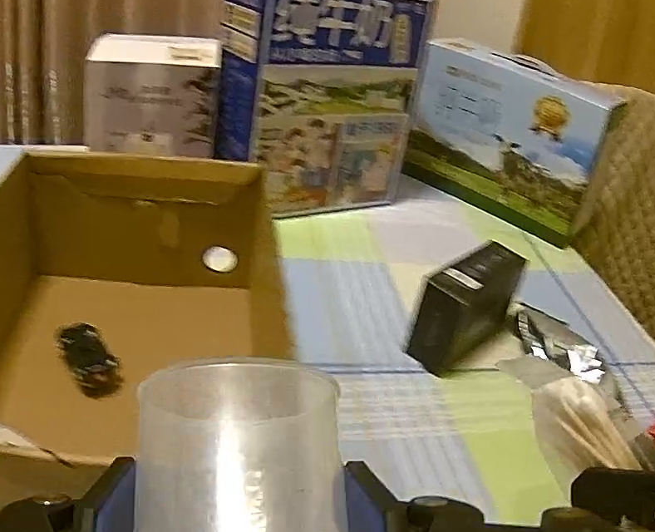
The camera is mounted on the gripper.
Query: At what distance from the camera does the spot at pixel (522, 117) appear? (in centimetres)
Result: 77.5 centimetres
Query: Is the camera more than 32 centimetres away from the spot at pixel (313, 172)?
Result: yes
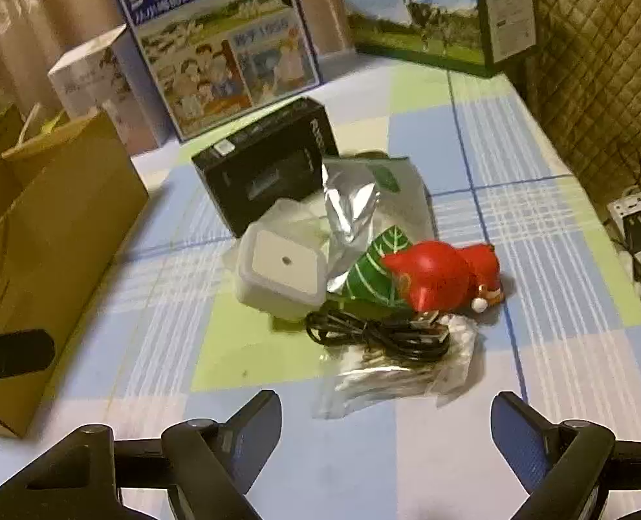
Query: At what distance from the camera does the spot at pixel (427, 425) appear? (in centimetres)
Result: 25.7 centimetres
Query: Is the camera more than 60 centimetres away from the spot at pixel (483, 157)?
Result: no
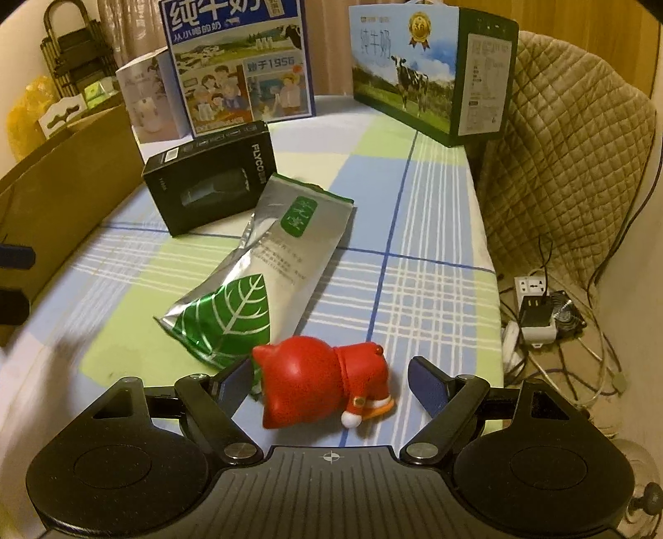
Query: At what distance from the camera does the spot at pixel (115, 314) appear? (in centimetres)
Result: 23.1 centimetres
Query: Is the camera more than 10 centimetres away from the spot at pixel (230, 340)?
Result: yes
